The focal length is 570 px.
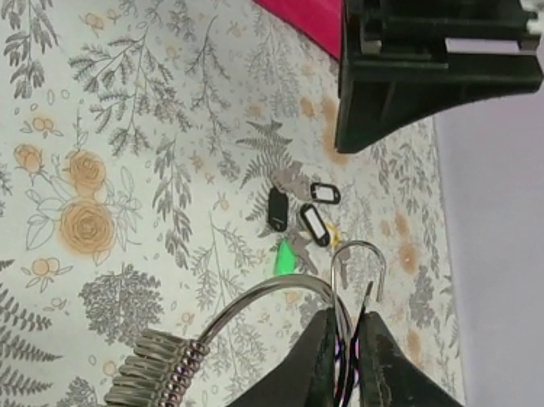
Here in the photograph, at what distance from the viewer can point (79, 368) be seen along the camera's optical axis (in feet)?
1.255

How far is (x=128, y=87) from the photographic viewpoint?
465 millimetres

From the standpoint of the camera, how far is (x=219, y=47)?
54.5 cm

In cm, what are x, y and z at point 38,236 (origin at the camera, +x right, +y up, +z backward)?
(-14.9, -2.2, -38.7)

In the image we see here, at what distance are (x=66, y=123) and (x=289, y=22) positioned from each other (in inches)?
11.66

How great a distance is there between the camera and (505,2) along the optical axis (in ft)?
0.891

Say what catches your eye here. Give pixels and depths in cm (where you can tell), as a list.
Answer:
- keyring [263,301]
- keys [316,225]: 57.2 cm

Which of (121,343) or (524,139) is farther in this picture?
(524,139)

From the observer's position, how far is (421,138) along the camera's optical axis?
0.785m

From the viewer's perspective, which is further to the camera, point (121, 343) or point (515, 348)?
point (515, 348)

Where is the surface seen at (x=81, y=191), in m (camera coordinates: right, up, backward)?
(-0.130, 0.007, -0.415)

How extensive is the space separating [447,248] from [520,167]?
0.149 meters

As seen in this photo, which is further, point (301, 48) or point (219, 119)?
point (301, 48)

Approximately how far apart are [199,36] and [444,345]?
0.473 meters

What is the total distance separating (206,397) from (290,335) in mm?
109

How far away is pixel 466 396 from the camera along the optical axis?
72.6 cm

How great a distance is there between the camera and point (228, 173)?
0.516 m

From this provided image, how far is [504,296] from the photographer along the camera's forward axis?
0.733 m
